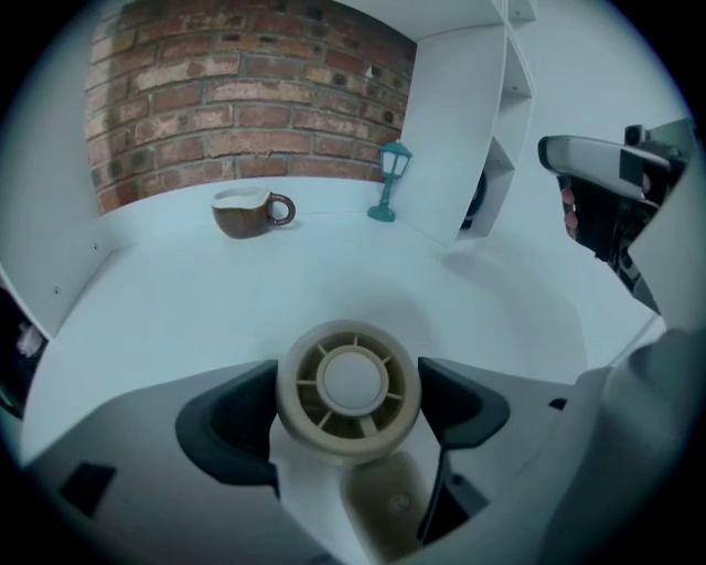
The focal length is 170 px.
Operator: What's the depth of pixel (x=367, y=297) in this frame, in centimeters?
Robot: Its depth is about 19.9 cm.
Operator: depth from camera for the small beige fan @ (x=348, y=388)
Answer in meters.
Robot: 0.072 m from the camera.
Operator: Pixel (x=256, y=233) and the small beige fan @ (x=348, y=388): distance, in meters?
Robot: Looks like 0.281 m.
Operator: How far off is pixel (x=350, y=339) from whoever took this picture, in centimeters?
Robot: 9.0 cm.
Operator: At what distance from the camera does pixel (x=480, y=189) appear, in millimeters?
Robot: Its depth is about 375 mm.
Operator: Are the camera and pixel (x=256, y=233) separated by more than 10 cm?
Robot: yes
